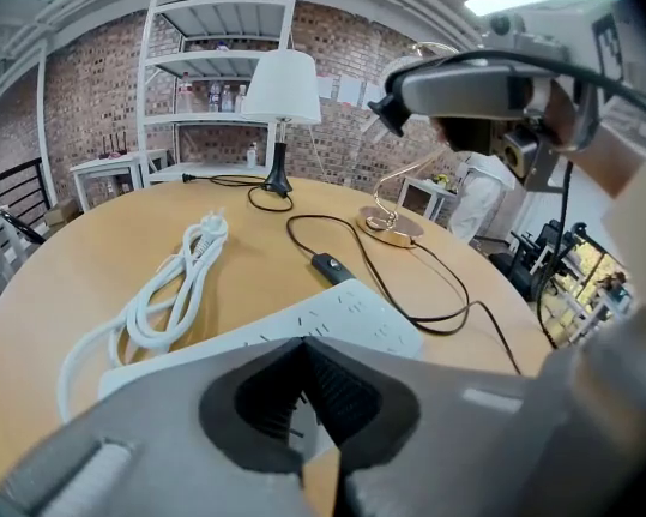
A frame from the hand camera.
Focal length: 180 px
### At which pixel can you see a black plug, and how far away, in cm? If it isn't there, say "None".
(332, 268), 22 centimeters

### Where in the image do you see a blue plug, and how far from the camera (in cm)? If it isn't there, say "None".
None

